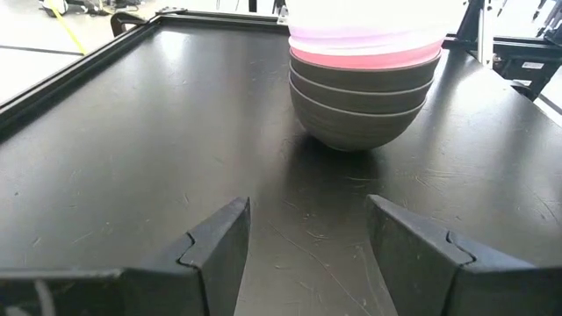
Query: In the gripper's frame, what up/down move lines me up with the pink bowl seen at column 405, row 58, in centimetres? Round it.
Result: Up by 6 centimetres.
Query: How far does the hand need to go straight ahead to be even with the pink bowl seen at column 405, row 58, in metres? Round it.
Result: Approximately 0.14 metres.
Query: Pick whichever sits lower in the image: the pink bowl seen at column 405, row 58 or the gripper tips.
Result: The gripper tips.
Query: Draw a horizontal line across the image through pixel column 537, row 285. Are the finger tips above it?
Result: Yes.
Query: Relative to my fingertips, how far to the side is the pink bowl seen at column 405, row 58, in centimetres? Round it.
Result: Right by 9 centimetres.
